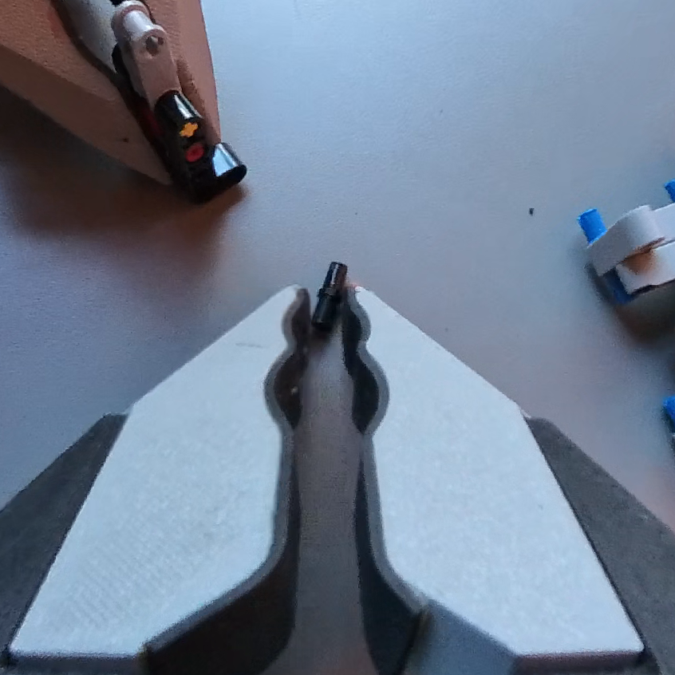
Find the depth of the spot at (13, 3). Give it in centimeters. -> 12.2
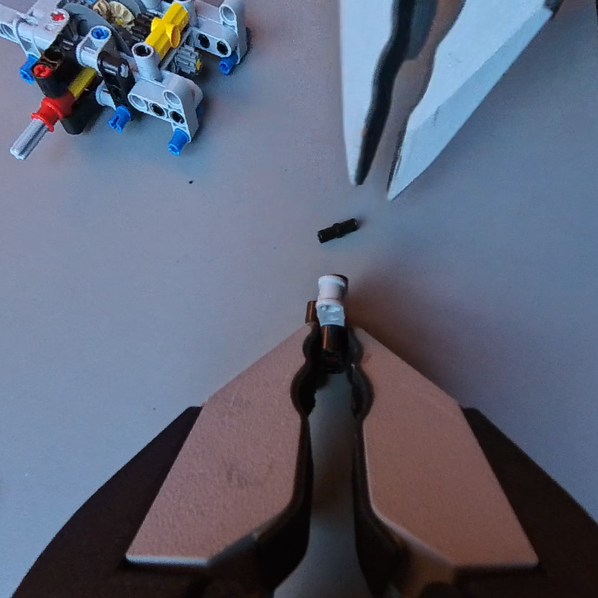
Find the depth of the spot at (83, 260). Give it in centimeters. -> 16.9
